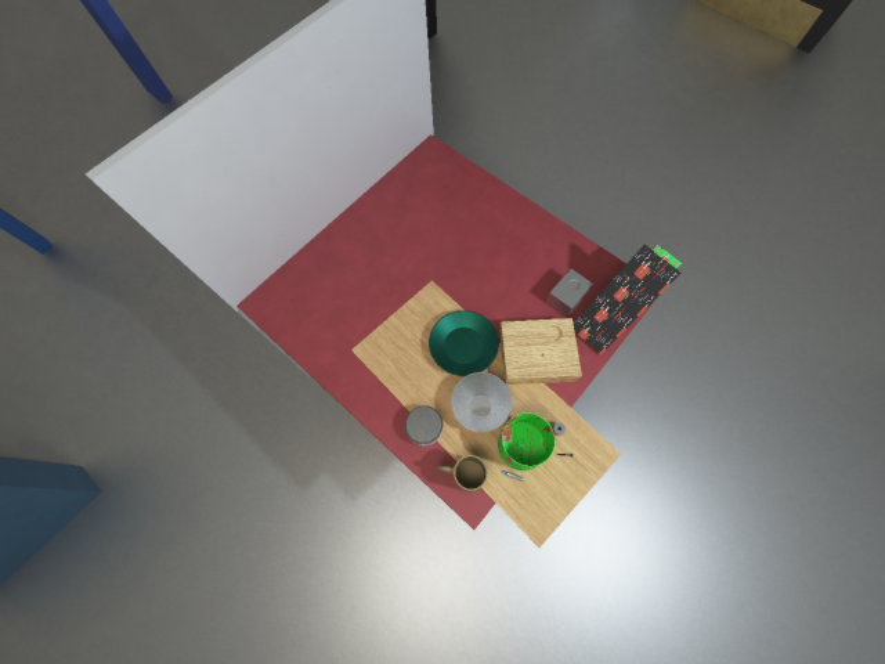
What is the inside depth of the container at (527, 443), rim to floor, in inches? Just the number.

3.9

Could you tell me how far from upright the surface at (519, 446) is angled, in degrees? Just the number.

90

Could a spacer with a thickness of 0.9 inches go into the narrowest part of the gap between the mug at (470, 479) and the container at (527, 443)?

yes

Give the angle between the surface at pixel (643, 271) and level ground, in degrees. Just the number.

44

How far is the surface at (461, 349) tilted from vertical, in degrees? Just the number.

90

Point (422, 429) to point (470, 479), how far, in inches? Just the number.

5.9

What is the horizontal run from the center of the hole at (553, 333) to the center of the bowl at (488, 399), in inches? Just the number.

9.2

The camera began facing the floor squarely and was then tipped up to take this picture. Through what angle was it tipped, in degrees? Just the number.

22

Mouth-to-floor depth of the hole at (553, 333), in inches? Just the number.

0.3

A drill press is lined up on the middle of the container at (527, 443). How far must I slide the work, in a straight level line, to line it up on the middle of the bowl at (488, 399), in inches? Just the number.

5.0

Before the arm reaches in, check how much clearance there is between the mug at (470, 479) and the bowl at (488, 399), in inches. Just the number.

2.1

